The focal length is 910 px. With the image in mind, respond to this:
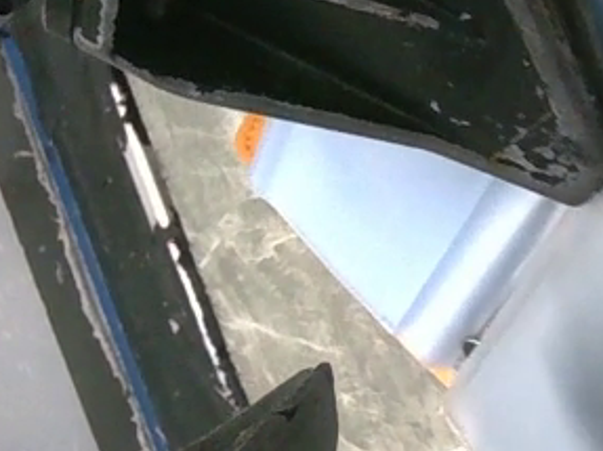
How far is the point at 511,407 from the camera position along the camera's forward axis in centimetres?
17.2

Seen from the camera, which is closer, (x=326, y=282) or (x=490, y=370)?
(x=490, y=370)

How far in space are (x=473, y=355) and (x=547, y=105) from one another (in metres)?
0.065

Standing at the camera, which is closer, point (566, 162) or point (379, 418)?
point (566, 162)

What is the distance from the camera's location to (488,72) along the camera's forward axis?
5.30 inches

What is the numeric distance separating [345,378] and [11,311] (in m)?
0.237

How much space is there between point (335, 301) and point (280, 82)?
0.341 ft

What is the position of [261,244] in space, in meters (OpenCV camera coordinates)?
(-0.010, 0.005, 0.261)

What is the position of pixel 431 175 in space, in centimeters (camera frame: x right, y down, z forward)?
(2.6, -1.0, 18.3)

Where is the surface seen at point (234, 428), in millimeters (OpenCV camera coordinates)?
(-8, 25, 117)

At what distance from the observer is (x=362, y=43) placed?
14.0cm

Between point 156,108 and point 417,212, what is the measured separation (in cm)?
12.9

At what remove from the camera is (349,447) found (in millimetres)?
248

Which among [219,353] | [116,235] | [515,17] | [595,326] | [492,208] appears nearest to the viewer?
[515,17]

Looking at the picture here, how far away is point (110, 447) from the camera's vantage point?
37.6cm

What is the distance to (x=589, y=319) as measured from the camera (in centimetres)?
15.3

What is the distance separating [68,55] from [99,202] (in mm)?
50

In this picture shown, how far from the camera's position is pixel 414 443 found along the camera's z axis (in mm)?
225

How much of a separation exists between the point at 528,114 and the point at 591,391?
0.052m

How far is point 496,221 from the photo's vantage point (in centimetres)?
17.3

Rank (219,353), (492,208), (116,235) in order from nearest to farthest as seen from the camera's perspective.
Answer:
(492,208) < (219,353) < (116,235)

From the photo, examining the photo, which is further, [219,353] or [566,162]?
[219,353]

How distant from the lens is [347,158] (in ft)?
0.660
